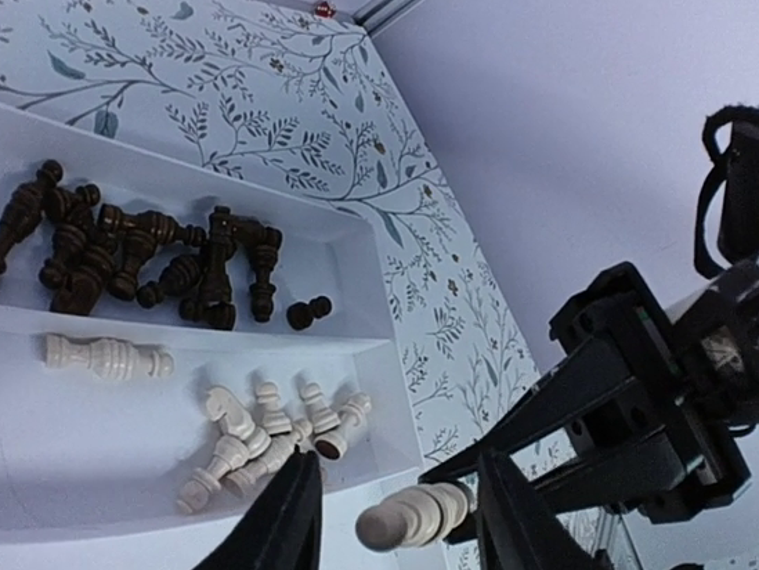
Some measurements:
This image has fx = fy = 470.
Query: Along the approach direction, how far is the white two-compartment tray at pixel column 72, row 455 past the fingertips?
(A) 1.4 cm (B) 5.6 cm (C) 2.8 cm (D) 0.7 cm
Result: C
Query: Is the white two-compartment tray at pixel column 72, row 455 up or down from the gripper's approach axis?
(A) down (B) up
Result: A
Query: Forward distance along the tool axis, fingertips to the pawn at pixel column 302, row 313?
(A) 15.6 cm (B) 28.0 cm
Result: A
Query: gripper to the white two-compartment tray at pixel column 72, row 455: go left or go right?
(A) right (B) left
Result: B
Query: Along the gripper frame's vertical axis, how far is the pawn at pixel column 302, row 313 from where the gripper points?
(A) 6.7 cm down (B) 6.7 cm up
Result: A
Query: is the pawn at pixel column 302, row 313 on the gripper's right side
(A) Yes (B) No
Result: B
